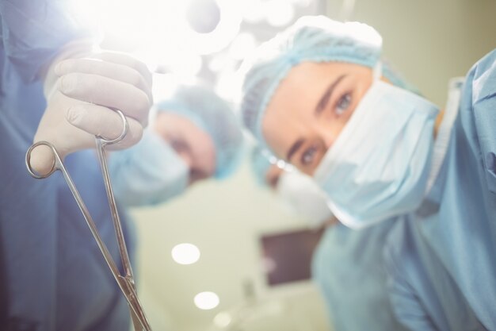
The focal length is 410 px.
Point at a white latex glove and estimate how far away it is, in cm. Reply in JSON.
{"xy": [91, 105], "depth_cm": 33.0}
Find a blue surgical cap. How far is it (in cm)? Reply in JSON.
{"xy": [300, 51], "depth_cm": 53.5}
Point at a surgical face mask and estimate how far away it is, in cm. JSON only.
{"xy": [380, 156], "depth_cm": 47.5}
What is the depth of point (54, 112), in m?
0.35
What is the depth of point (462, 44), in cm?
45.1
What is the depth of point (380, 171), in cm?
47.2
